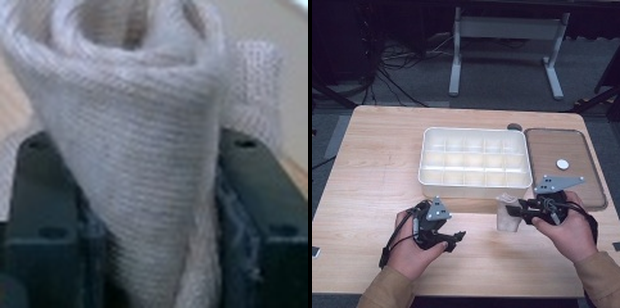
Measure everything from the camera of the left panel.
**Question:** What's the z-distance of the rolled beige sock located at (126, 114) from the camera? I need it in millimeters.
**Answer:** 75

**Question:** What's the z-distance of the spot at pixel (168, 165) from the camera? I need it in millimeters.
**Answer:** 78

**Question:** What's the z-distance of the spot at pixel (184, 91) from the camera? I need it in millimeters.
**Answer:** 74

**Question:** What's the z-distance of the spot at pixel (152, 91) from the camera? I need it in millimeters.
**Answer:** 74

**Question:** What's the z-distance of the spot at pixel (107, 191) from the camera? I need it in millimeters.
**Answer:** 80

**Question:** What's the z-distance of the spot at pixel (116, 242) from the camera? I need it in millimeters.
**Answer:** 82

